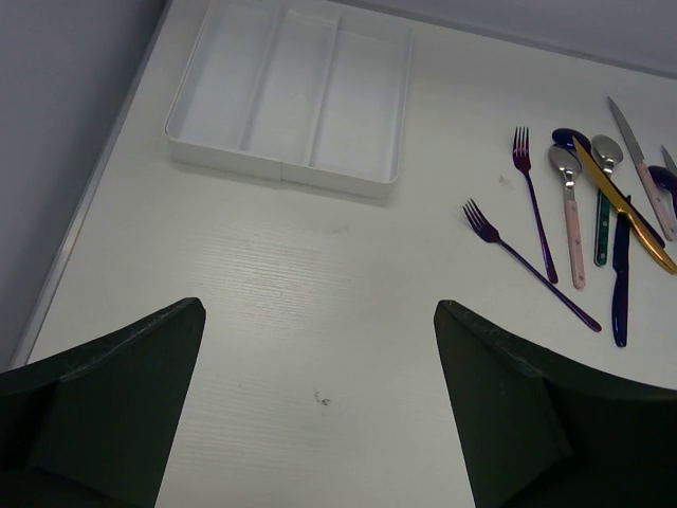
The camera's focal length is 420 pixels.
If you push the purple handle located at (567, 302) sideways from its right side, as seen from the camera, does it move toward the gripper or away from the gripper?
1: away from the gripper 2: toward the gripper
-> 2: toward the gripper
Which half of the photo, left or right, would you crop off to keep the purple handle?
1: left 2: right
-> 1: left
